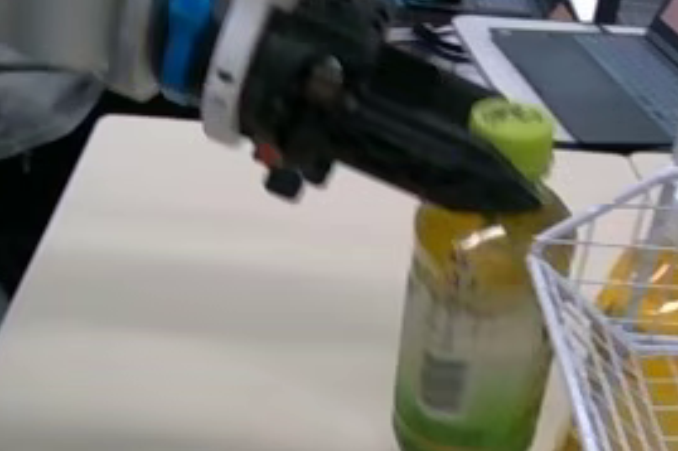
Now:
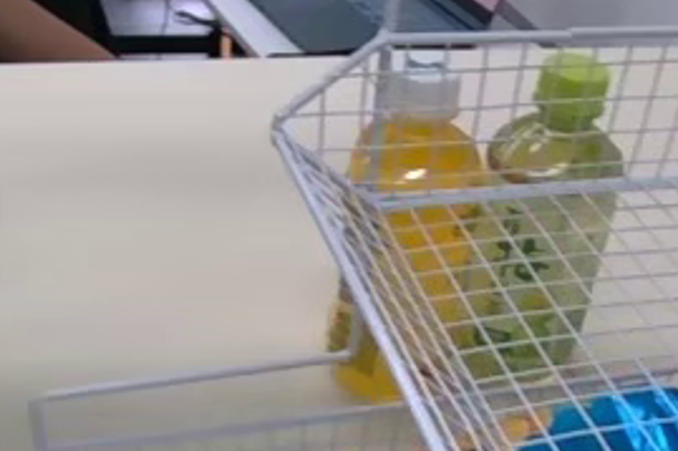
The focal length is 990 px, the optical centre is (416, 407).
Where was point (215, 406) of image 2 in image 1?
out of view
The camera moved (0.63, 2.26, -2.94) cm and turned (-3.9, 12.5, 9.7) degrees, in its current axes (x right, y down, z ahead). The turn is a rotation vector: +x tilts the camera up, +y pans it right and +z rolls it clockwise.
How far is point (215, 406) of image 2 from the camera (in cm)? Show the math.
In image 1: out of view, so can't triangulate
Estimated depth ≈ 43.2 cm
